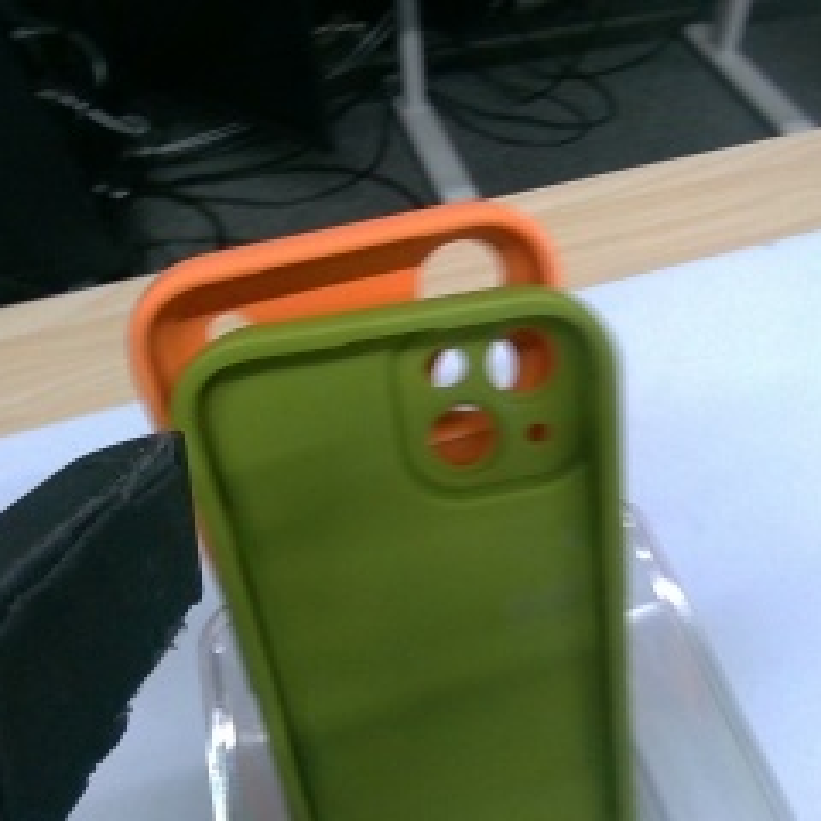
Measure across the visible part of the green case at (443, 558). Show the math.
Physical size ≈ 7.7 cm
Edge pixels: (217, 569), (620, 551)
Size in pixels = sqrt((620 - 217)^2 + (569 - 551)^2) = 403 px
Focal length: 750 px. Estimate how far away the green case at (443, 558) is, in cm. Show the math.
Distance from the camera = focal length * physical size / size in pixels = 750 * 7.7 / 403 = 14.3 cm
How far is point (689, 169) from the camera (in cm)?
41.2
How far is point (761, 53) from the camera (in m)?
1.798
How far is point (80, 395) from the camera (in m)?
0.311
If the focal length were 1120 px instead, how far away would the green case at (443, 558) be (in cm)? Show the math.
Distance from the camera = focal length * physical size / size in pixels = 1120 * 7.7 / 403 = 21.4 cm
